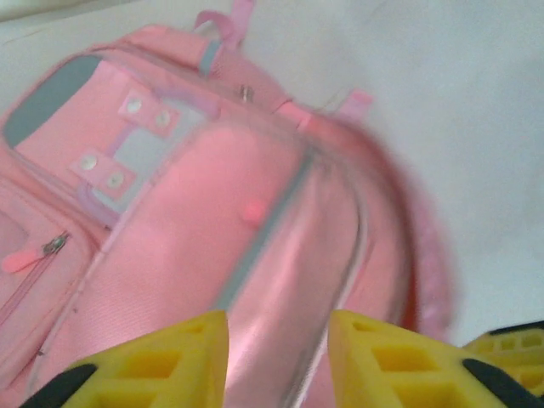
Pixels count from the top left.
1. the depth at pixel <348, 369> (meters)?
0.071 meters.
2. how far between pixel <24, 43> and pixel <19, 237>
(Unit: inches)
10.2 inches.
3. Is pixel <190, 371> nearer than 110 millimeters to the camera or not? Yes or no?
Yes.
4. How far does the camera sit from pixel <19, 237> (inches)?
10.2 inches.
